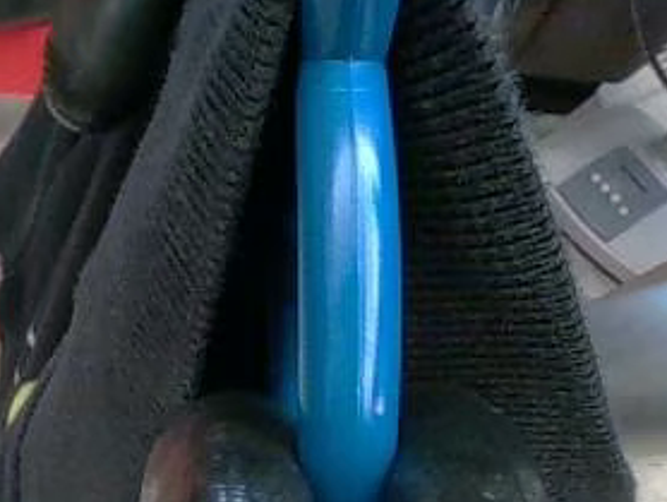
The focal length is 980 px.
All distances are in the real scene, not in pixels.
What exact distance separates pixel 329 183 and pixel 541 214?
0.075ft

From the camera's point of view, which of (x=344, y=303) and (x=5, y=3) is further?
(x=5, y=3)

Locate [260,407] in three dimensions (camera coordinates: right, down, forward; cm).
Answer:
(-0.7, 1.4, 8.5)

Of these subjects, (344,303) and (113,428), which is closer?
(344,303)

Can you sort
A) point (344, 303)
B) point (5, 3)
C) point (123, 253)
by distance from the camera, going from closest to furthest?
point (344, 303), point (123, 253), point (5, 3)

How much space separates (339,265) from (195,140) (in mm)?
21

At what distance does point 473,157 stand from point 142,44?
0.068 metres

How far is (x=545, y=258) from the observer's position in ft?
0.310

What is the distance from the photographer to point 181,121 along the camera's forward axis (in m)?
0.095

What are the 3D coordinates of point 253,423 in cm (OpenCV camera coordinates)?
(-0.7, 1.5, 8.0)

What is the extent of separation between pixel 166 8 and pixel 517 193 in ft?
0.226

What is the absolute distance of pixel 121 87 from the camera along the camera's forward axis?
0.145 m

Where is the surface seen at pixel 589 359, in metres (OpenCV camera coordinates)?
(0.026, 0.011, 0.100)

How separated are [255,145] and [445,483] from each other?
0.034 m

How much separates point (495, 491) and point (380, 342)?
1.5 cm

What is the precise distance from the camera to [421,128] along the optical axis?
3.56 inches

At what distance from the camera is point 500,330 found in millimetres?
98

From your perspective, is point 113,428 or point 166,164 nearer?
point 166,164

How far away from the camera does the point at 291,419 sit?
0.280 ft

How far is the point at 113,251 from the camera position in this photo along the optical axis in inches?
4.48

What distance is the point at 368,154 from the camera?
0.268 ft

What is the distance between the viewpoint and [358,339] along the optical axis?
0.079m

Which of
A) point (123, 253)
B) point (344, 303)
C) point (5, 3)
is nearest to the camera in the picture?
point (344, 303)
